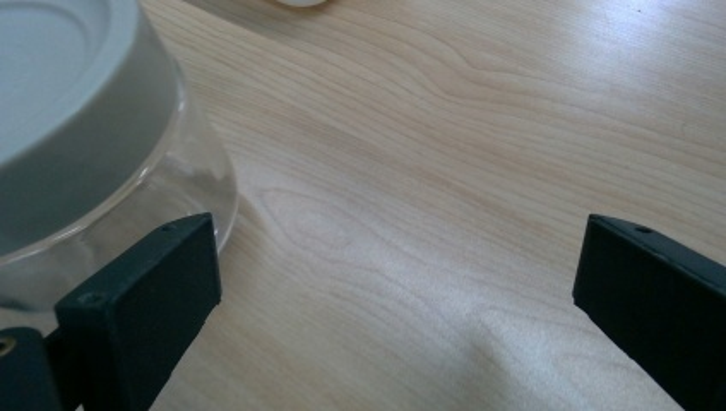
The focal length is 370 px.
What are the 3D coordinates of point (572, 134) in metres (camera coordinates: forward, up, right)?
(0.174, 0.033, 0.099)

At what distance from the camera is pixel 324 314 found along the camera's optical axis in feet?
0.439

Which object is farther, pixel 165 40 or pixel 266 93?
pixel 165 40

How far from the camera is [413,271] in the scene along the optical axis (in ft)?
0.464

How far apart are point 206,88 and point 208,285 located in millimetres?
145

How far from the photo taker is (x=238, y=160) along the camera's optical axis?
6.67 inches

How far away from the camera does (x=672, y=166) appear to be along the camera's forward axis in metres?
0.164

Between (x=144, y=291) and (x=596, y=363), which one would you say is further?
(x=596, y=363)

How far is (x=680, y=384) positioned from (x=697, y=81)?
195 millimetres

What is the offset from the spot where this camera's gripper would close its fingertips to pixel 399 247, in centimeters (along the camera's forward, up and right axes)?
(3.4, -1.0, 0.6)

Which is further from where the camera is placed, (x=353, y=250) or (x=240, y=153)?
(x=240, y=153)

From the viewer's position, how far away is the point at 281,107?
186 millimetres

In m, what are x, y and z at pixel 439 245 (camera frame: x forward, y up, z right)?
(0.146, -0.016, 0.030)

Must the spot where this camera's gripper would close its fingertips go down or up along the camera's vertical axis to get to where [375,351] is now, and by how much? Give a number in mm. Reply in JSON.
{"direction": "down", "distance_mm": 44}

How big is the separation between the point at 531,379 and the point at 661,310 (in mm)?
66

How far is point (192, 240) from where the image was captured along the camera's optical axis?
7.6cm

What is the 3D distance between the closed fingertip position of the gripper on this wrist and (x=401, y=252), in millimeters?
35

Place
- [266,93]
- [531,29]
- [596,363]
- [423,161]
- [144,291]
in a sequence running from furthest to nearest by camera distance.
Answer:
[531,29] → [266,93] → [423,161] → [596,363] → [144,291]

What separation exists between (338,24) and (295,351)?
180 mm

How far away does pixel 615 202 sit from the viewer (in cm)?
15.5

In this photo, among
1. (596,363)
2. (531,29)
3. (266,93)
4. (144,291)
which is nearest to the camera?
(144,291)

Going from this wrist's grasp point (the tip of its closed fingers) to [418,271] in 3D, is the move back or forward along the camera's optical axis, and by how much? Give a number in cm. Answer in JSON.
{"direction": "forward", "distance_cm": 2.9}

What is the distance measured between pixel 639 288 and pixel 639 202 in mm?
105

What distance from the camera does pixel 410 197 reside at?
158 millimetres

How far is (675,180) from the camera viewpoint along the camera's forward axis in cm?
16.0

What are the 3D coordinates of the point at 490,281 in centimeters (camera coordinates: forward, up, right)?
(13.9, -2.9, 4.8)

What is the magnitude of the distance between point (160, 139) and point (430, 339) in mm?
103
